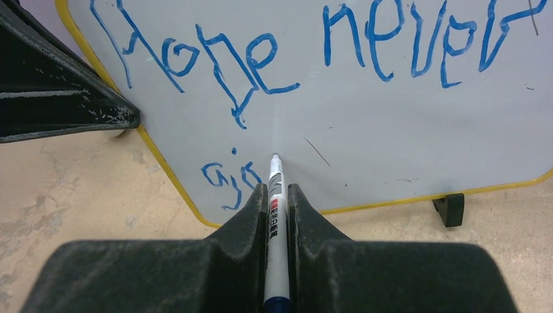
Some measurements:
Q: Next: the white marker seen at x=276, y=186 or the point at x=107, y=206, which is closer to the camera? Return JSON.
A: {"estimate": "white marker seen at x=276, y=186"}
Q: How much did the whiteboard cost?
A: Can't tell from the photo
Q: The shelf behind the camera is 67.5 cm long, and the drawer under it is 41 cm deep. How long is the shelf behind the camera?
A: 67.5 cm
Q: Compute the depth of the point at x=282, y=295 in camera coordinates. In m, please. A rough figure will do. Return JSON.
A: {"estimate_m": 0.08}
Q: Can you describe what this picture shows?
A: A black gripper holds a white marker against a yellow-edged whiteboard with blue handwriting on it, with a beige speckled surface around the board.
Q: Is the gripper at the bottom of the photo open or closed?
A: Closed on a marker
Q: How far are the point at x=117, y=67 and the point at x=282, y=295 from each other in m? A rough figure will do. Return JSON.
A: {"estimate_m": 0.16}
